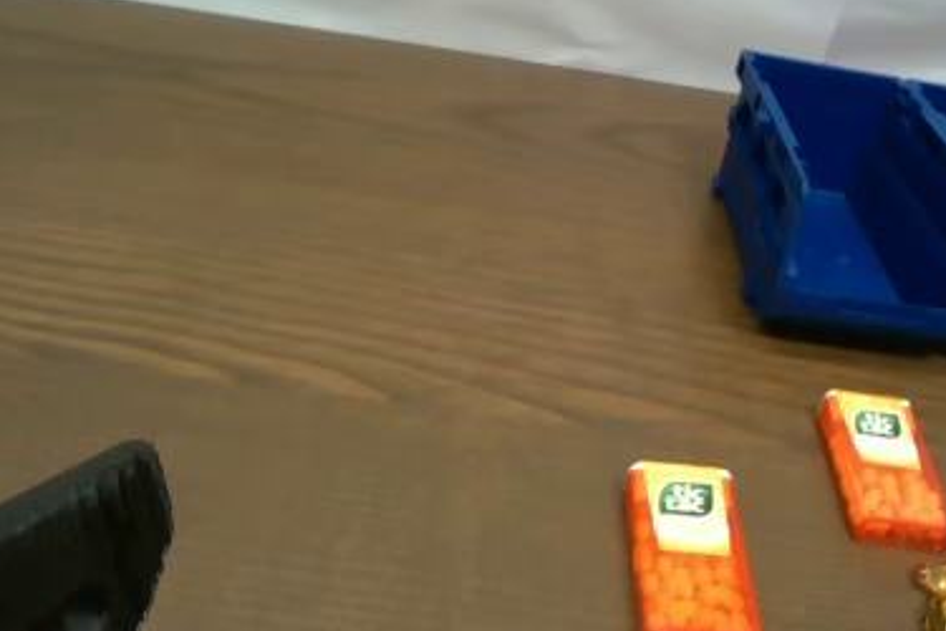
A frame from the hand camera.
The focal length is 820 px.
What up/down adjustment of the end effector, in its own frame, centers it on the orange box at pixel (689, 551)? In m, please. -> 0.149 metres down
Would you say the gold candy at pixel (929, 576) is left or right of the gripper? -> right
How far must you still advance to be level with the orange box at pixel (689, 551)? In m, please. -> 0.120 metres
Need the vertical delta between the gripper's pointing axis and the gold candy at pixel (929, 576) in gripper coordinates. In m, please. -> 0.172 metres down
